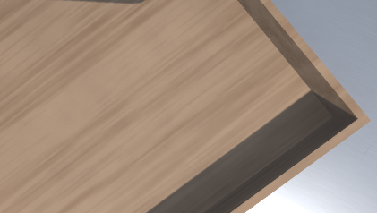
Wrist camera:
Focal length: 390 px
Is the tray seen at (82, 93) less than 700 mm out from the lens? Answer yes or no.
Yes
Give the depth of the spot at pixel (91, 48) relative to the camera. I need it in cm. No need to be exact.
Approximately 29 cm
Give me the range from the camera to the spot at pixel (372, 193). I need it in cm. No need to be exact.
Approximately 30 cm
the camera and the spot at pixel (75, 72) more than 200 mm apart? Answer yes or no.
Yes
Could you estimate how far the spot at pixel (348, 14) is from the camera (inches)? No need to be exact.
Approximately 12 in
